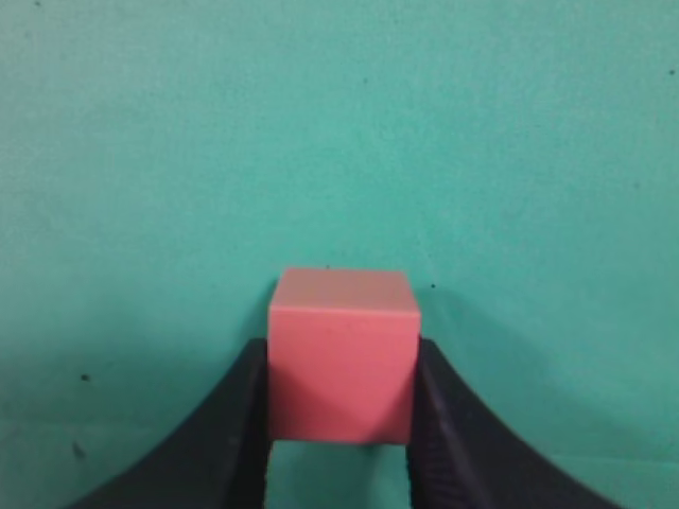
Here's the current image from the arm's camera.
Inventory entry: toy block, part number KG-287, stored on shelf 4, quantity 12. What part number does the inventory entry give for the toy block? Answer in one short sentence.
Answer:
The part number is KG-287.
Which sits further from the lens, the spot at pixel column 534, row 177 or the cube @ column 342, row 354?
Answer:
spot at pixel column 534, row 177
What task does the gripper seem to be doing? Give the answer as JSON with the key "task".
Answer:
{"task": "picking up or placing a block"}
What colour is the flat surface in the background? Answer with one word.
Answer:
Green
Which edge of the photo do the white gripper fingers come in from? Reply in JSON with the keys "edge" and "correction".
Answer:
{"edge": "bottom", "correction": "The gripper fingers are black, not white."}
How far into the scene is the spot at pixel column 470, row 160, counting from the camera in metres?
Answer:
0.140
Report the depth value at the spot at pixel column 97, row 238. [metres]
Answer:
0.140
